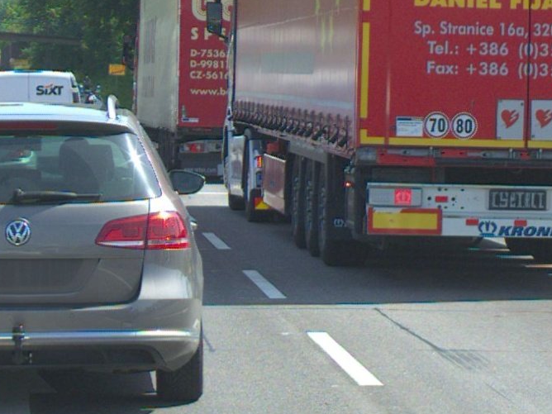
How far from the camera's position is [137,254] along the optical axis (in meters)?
12.5

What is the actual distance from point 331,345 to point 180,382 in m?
4.09

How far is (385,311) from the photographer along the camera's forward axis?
1956 centimetres

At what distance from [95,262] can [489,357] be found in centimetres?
449

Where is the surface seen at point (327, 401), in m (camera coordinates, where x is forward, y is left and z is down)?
(14.01, -0.25, 0.95)

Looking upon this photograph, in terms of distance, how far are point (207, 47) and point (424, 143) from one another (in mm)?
27147

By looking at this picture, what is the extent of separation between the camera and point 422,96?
69.0ft

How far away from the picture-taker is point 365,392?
1444cm

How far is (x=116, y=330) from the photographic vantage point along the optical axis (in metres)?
12.4

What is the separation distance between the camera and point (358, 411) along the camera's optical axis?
45.1ft

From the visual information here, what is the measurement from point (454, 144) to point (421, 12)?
0.99 meters

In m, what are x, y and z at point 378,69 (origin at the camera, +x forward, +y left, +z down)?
(21.36, -0.76, -1.02)

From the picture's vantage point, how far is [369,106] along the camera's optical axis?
72.0ft

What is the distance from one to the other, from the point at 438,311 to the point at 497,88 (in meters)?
1.73

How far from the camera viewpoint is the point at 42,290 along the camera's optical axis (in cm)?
1249

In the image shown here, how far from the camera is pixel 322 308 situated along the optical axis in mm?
19760

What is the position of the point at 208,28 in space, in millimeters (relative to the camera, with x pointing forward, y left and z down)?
(47955, 1130, -2999)

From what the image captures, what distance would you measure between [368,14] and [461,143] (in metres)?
1.59
